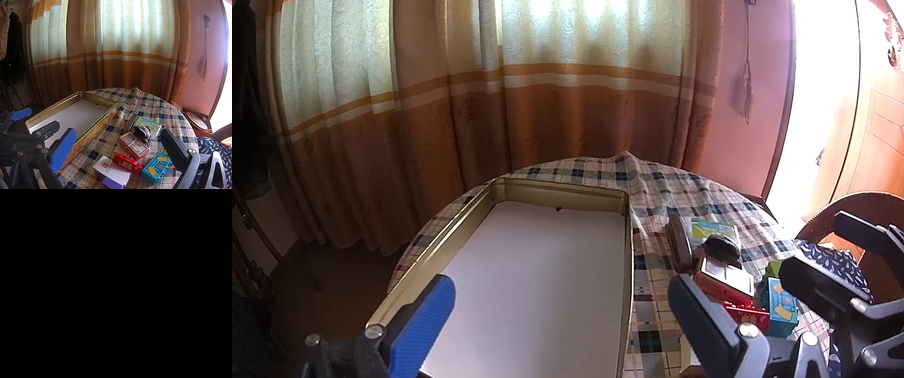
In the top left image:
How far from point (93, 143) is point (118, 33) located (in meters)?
0.731

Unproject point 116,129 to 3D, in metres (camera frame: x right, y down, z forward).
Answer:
(0.000, 0.108, 0.305)

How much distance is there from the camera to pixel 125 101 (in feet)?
1.488

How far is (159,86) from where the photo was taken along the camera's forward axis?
711mm

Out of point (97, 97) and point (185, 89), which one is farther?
point (185, 89)

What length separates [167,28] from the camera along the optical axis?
509 mm

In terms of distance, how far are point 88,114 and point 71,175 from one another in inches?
8.85

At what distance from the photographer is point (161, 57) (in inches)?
25.15

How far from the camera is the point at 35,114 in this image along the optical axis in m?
1.203

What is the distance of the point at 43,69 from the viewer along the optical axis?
1.054 metres

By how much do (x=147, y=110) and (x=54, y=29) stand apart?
3.810ft

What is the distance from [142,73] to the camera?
0.697 metres

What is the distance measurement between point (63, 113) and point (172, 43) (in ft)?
2.365

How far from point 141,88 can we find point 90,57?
0.488 meters

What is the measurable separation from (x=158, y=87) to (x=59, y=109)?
0.665 metres

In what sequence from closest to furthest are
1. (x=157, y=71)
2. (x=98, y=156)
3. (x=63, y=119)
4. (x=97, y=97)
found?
(x=98, y=156) < (x=63, y=119) < (x=97, y=97) < (x=157, y=71)

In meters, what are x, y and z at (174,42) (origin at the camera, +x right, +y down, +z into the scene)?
(0.366, -0.340, 0.506)

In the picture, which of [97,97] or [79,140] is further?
[97,97]

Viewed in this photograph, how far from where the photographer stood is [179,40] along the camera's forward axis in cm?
49.4

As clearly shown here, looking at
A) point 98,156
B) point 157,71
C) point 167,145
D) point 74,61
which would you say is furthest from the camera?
point 74,61

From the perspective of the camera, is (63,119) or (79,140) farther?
(63,119)

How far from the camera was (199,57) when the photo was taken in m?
0.574

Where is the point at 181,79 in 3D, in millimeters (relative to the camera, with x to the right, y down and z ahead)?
(437, -107, 572)
